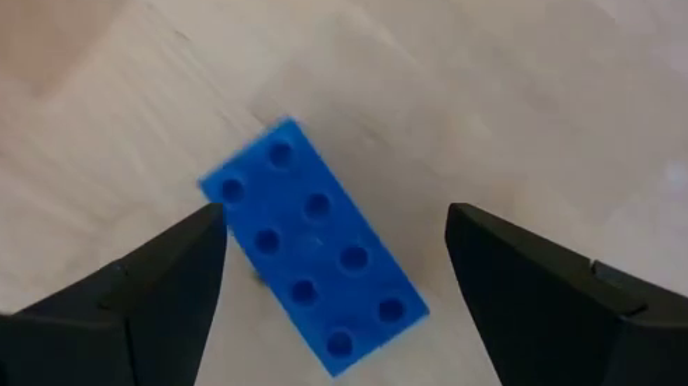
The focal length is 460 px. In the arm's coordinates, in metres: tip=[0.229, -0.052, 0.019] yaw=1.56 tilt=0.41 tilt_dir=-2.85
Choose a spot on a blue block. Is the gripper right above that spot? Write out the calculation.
Blue block: pixel (311, 245)
Spot straight below the gripper: (336, 216)
Gap right in the picture ~ -0.006 m
Gap up in the picture ~ -0.007 m
Picture right, in the arm's axes = (cos(yaw), sin(yaw)) = (cos(1.56), sin(1.56)) = (0.011, 1.000)
Picture up, in the arm's axes = (-sin(yaw), cos(yaw)) = (-1.000, 0.011)
Move = gap right * picture right + gap up * picture up = -0.006 * (0.011, 1.000) + (-0.007) * (-1.000, 0.011) = (0.007, -0.006) m
Goal = tip + move = (0.229, -0.052) + (0.007, -0.006) = (0.236, -0.058) m
Length of the move = sqrt(0.007**2 + (-0.006)**2) = 0.009 m
Lined up (within 0.02 m)? 0.009 < 0.02, so yes
